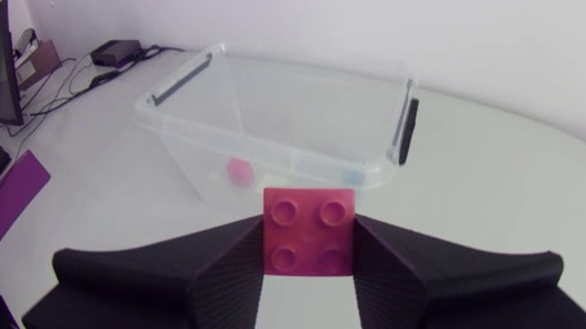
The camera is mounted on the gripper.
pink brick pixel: [313, 232]
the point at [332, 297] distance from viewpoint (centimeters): 30.5
